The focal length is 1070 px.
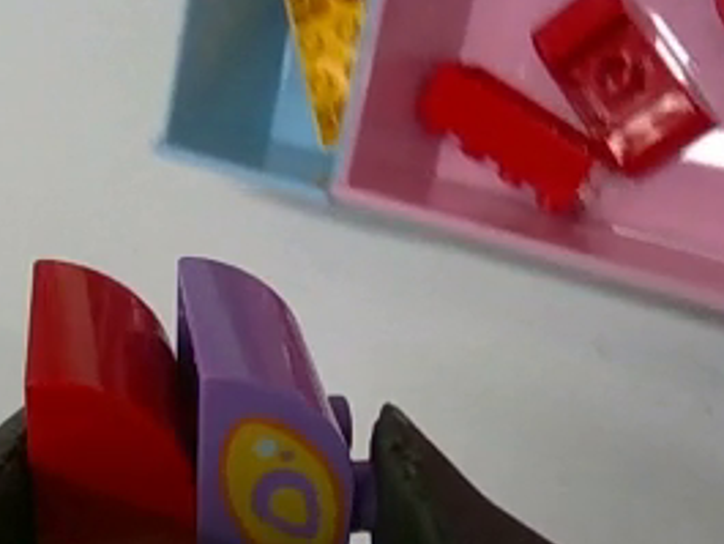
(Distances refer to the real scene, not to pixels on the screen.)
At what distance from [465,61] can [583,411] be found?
0.441ft

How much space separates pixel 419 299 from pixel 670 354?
0.096 metres

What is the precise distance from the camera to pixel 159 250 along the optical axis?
1.575 ft

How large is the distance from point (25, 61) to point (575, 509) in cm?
32.5

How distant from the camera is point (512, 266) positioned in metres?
0.404

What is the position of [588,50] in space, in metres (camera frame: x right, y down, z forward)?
(0.074, -0.073, 0.364)

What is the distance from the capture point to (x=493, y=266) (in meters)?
0.407

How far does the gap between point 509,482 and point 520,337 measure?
0.056m

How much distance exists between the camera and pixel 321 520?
5.01 inches

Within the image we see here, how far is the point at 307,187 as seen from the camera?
35.9 cm

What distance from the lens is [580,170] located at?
0.355 m

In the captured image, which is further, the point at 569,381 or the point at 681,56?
the point at 569,381

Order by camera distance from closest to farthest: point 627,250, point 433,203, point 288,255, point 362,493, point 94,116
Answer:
point 362,493
point 627,250
point 433,203
point 288,255
point 94,116

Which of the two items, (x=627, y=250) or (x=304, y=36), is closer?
(x=627, y=250)

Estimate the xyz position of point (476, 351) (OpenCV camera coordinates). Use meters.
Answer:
(0.043, 0.030, 0.413)

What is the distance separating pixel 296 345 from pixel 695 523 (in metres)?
0.283

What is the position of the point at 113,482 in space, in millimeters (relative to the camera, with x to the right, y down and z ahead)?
(-29, 24, 121)

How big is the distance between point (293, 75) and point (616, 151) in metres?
0.139

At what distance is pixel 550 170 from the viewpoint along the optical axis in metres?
0.359

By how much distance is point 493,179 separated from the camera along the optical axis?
39.9 centimetres

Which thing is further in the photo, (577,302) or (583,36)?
(577,302)

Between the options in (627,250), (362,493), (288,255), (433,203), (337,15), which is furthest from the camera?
(288,255)

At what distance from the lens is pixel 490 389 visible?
41.2cm
